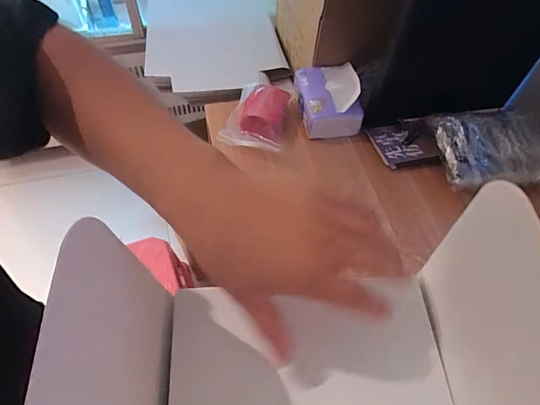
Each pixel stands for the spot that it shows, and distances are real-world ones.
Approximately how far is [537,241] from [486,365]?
9.5 centimetres

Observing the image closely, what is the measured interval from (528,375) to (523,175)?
50.3 centimetres

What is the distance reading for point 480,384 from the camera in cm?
24.8

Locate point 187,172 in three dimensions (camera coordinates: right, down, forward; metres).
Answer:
(-0.052, -0.019, 0.243)

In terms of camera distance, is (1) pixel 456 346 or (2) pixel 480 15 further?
(2) pixel 480 15

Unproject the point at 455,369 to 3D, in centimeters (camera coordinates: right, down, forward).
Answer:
(12.8, 11.5, 25.9)

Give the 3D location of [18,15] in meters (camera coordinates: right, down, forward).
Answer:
(-0.166, -0.124, 0.257)

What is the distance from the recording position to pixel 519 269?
0.219m

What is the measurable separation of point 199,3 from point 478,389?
3.581 ft

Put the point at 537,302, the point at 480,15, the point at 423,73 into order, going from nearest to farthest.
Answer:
the point at 537,302, the point at 480,15, the point at 423,73

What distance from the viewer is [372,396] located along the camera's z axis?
0.261 m

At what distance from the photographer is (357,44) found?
74.0 cm

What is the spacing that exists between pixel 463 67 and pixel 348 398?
29.17 inches

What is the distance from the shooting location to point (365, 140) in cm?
68.8

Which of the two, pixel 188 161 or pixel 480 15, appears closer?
pixel 188 161

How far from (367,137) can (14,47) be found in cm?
55.5

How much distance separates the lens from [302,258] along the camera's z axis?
0.714ft

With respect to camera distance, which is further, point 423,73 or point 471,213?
point 423,73

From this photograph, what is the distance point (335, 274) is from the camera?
8.76 inches

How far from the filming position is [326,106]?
0.661 meters

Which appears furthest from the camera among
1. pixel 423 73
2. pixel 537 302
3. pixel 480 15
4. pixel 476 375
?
pixel 423 73

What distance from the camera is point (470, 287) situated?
0.800 ft
